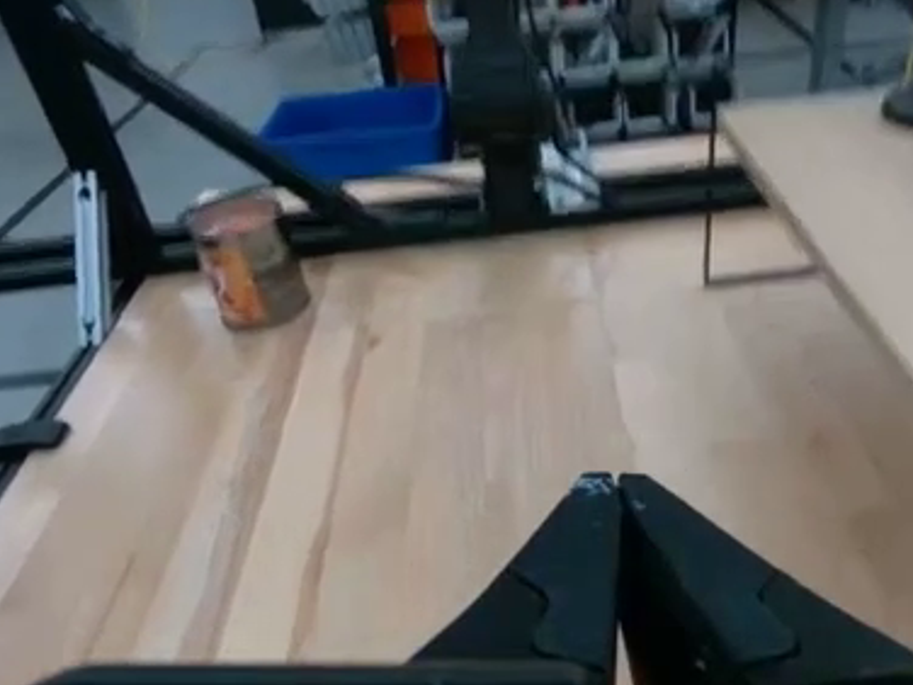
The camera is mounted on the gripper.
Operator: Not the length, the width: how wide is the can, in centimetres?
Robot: 6.7 cm
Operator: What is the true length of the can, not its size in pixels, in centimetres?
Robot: 11.5 cm
